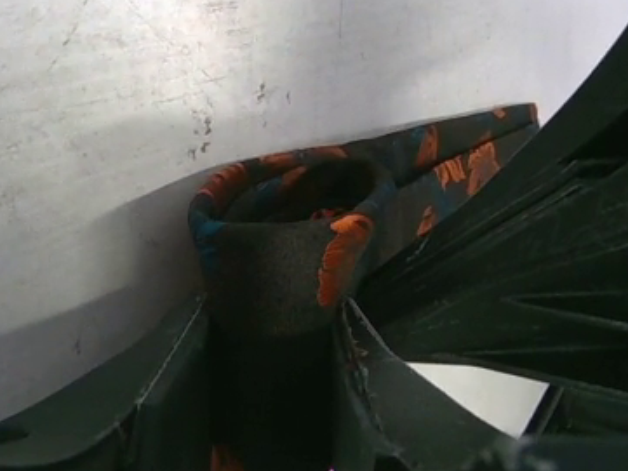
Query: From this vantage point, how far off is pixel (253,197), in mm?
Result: Roughly 165 mm.
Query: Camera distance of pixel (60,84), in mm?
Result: 126 mm from the camera.
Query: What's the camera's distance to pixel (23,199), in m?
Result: I'd estimate 0.122 m.
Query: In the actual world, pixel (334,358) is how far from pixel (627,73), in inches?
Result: Around 3.4 in.
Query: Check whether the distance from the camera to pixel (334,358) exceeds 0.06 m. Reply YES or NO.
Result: YES
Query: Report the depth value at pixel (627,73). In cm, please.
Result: Close to 14.1 cm.
